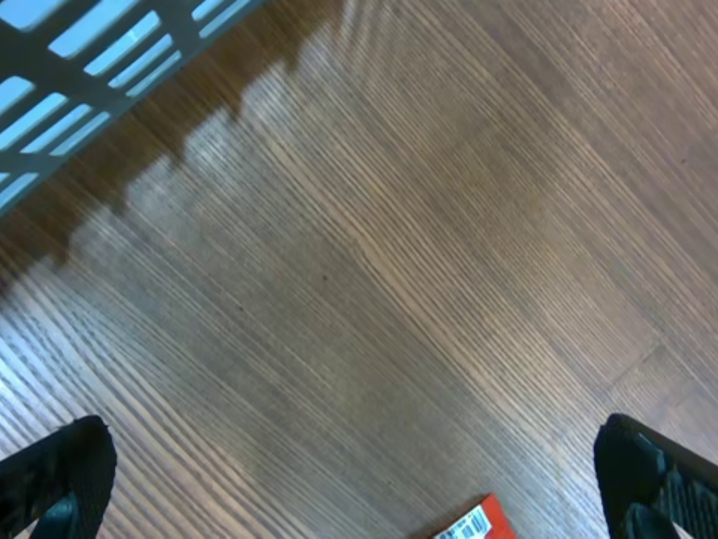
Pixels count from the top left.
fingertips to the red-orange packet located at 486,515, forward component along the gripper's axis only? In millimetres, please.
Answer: 115 mm
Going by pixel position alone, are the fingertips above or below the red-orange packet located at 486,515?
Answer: above
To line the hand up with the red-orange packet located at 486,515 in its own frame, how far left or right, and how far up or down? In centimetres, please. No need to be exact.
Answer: right by 7 cm, down by 17 cm
